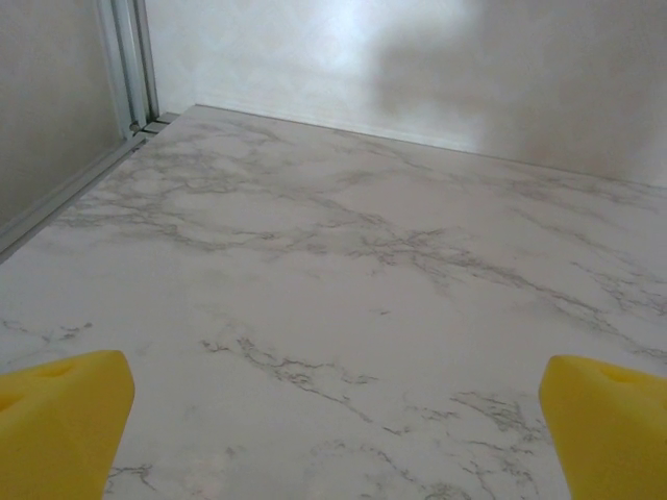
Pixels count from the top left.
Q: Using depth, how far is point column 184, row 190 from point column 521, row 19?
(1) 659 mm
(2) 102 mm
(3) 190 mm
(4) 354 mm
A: 4
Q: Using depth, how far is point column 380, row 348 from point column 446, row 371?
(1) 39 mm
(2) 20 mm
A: 1
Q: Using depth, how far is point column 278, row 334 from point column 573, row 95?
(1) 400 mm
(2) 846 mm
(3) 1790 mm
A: 1
